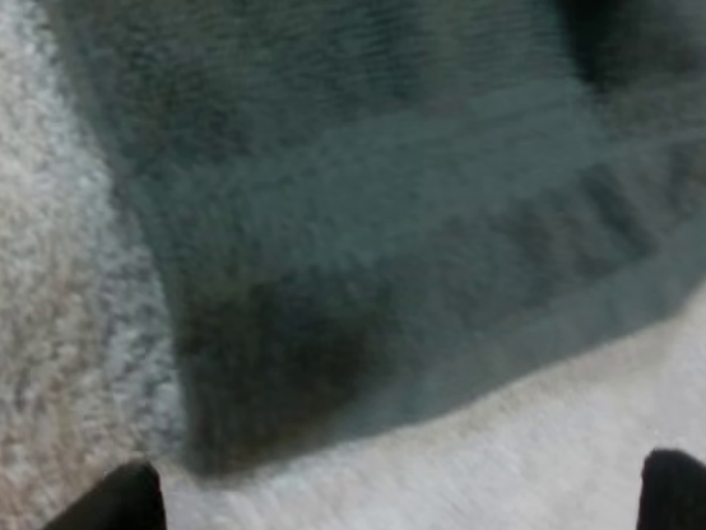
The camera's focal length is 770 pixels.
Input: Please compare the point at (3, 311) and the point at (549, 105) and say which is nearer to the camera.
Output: The point at (3, 311).
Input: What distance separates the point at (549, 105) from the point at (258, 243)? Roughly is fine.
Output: Approx. 9 centimeters.
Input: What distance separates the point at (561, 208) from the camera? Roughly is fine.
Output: Approx. 20 centimeters.
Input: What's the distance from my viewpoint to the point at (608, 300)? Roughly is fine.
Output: Approx. 21 centimeters.
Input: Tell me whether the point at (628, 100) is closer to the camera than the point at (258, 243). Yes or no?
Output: No.
